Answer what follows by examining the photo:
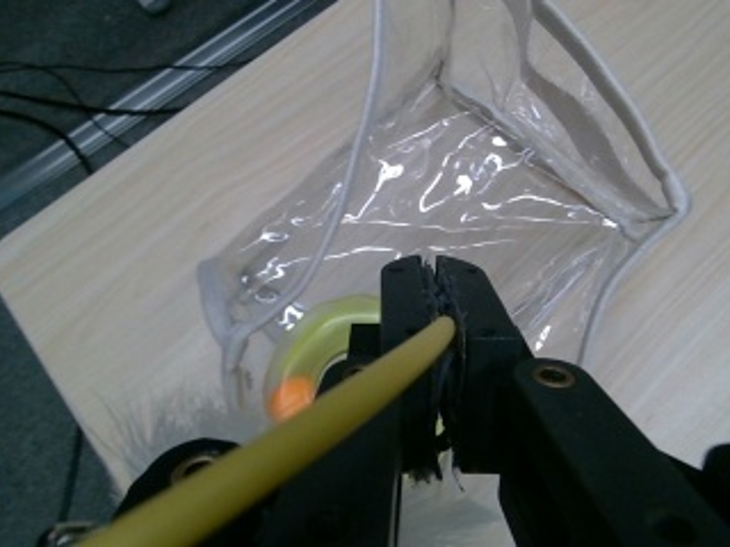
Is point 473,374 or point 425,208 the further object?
point 425,208

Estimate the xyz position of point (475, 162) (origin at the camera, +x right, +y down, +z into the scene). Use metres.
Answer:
(0.088, -0.088, 0.392)

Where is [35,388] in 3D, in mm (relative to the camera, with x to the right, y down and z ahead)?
(-680, 238, 1044)

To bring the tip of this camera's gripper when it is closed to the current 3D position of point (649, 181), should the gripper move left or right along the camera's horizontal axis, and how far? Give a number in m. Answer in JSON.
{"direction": "right", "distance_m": 0.104}

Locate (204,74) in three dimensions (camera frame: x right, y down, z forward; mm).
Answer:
(-398, -496, 1243)

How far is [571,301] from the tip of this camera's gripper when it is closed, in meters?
0.279

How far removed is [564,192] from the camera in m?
0.378

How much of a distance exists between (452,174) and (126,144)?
105.5cm

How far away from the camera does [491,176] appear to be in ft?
1.272

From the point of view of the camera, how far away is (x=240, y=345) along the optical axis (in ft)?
0.632

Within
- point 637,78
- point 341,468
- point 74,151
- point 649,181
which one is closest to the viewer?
point 341,468

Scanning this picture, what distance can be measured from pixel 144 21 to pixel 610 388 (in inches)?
56.05

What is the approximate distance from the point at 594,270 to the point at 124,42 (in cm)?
135.7

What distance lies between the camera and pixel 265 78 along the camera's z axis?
435 mm

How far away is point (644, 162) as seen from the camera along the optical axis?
19.6 cm

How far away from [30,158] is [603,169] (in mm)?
1366

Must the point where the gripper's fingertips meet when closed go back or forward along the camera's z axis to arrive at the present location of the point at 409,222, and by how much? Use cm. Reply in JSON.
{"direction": "forward", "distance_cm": 27.1}

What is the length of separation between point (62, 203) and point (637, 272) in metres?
0.459

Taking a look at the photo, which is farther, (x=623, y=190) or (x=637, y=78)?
(x=637, y=78)

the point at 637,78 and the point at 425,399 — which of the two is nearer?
the point at 425,399

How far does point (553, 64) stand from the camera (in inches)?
8.67

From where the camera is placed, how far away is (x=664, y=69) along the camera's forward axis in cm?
40.2

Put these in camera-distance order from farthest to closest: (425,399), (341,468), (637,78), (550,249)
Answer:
1. (637,78)
2. (550,249)
3. (425,399)
4. (341,468)

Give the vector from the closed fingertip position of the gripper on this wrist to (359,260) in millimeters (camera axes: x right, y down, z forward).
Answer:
(-18, -17, 266)

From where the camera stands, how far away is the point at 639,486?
0.051 m

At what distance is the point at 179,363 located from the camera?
36.9 cm
